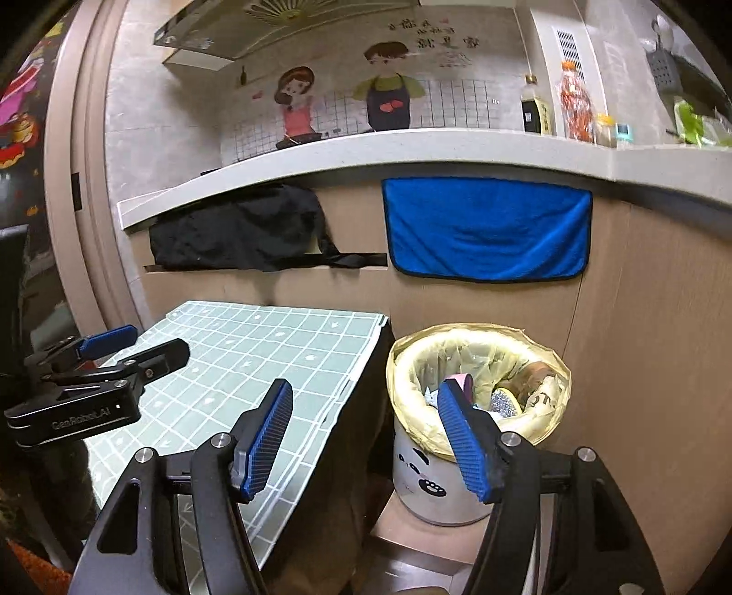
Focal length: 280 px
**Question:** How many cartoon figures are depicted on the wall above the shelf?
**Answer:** Two figures

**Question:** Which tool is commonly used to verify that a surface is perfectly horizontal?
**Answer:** A spirit level

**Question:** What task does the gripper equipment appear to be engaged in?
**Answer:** It appears to be tidying up or handling waste near a lined bin.

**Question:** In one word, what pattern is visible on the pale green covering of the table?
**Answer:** Checked

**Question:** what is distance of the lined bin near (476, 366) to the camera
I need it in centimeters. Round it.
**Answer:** 44

